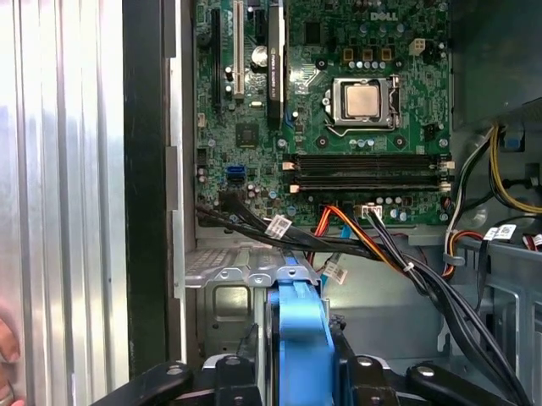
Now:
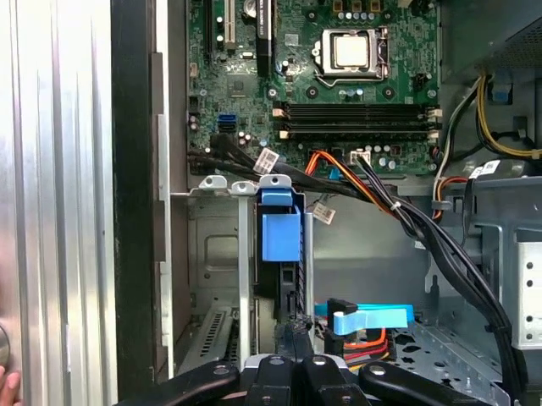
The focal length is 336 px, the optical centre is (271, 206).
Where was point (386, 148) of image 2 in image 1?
[397, 200]
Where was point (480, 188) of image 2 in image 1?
[495, 251]
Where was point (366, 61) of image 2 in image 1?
[377, 110]
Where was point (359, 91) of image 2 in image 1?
[370, 141]
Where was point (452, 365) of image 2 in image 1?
out of view
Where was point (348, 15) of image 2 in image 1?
[359, 64]
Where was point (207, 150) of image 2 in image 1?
[216, 203]
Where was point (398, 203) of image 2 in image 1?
[411, 264]
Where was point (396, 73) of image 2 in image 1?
[407, 121]
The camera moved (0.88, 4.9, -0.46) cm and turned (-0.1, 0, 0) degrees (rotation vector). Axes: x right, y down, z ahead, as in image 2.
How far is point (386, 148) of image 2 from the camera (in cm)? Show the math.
In image 1: (397, 200)
Lens distortion: small
Corrected for the turn = (397, 200) rotated by (0.1, 0, 0) degrees = (397, 199)
Disparity in y = 199 - 148 = 51 px
Pixels from centre = 199 - 206 = -7 px
Depth = (focal length · move down - pixels from centre · move ahead) / disparity = (336 · 4.9 - (-7) · (-0.46)) / 51 = (1646.4 - 3.22) / 51 = 1643.18 / 51 = 32.2 cm
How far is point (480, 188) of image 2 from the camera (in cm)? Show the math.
In image 1: (495, 251)
Lens distortion: small
Corrected for the turn = (495, 251) rotated by (0.1, 0, 0) degrees = (495, 250)
Disparity in y = 250 - 188 = 62 px
Pixels from centre = 250 - 206 = 44 px
Depth = (focal length · move down - pixels from centre · move ahead) / disparity = (336 · 4.9 - 44 · (-0.46)) / 62 = (1646.4 - (-20.24)) / 62 = 1666.64 / 62 = 26.9 cm
